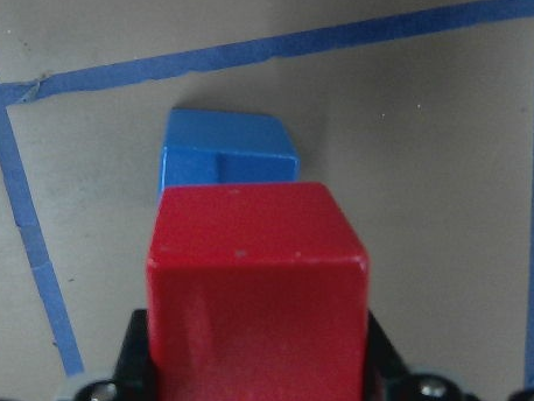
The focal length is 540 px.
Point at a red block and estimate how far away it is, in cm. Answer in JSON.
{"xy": [258, 267], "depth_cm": 12.2}
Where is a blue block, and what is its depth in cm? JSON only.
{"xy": [211, 147], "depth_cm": 19.2}
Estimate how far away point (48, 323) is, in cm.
27.0
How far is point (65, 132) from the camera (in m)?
0.24
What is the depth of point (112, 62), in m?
0.23
